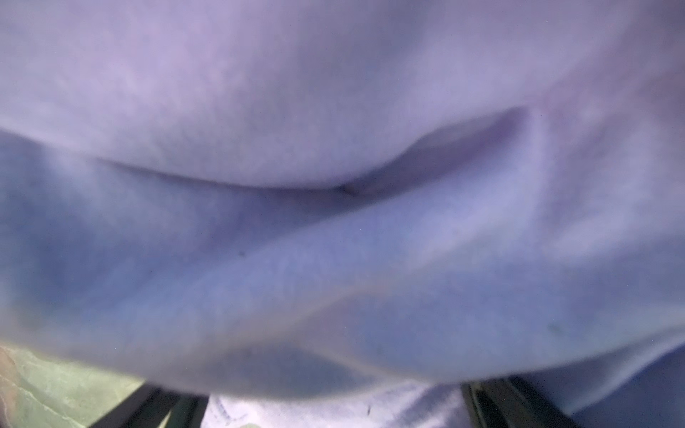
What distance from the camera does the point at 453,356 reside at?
2.26 inches

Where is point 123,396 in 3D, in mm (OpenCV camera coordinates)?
(-146, 123, 167)

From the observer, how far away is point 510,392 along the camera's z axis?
6.5 cm

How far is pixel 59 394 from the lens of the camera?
187 mm

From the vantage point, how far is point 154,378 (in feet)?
0.186

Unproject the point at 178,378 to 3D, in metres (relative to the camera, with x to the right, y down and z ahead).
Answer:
(-0.038, 0.039, 0.058)

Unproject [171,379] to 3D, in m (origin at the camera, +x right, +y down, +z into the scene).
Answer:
(-0.039, 0.039, 0.058)

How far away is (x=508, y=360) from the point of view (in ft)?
0.189

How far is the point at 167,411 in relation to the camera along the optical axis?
73 millimetres

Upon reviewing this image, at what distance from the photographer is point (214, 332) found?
0.173 ft

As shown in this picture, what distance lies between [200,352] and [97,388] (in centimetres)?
20.4

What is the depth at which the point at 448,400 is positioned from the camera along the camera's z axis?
0.321 feet

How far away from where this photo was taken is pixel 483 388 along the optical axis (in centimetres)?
7.8
